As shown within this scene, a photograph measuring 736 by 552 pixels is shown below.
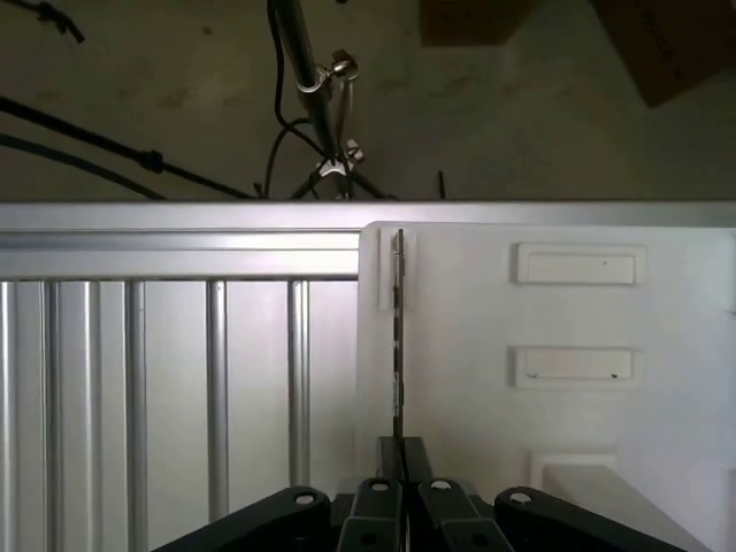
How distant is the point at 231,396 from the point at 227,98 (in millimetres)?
1019

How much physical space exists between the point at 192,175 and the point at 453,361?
81.2cm

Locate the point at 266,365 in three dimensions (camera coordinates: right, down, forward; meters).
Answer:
(-0.049, 0.041, 0.219)

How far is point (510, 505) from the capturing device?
0.322ft

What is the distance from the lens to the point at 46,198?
1.048 m

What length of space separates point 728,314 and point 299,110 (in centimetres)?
100.3

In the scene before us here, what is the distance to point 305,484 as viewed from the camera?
0.719 feet

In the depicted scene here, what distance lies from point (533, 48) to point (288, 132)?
2.028ft

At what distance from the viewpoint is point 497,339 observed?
0.682ft

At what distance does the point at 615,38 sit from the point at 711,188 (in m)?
0.420

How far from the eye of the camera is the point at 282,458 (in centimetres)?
21.9

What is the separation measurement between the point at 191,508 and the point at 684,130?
128.3cm

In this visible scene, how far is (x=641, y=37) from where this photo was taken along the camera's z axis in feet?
3.273

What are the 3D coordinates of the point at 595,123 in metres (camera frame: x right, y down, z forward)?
(0.541, -0.374, 1.065)

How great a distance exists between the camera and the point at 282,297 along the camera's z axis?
0.219m

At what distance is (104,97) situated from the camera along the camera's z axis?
1070mm

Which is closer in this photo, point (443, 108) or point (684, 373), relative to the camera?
point (684, 373)

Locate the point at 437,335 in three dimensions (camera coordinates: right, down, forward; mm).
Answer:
(32, 25, 208)

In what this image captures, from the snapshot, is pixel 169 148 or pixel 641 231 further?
pixel 169 148

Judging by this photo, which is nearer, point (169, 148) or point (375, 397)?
point (375, 397)

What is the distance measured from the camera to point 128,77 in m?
1.072
